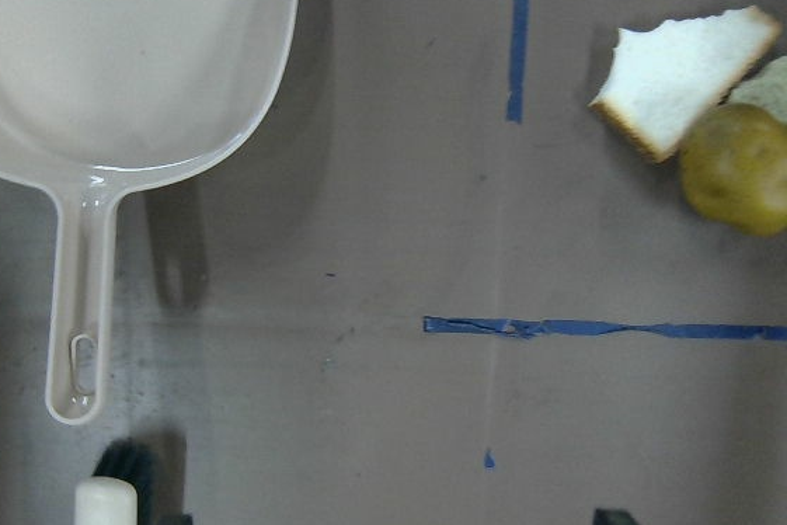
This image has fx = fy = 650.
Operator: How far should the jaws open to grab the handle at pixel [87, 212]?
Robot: 3.1 cm
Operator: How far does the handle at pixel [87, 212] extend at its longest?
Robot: 12.9 cm
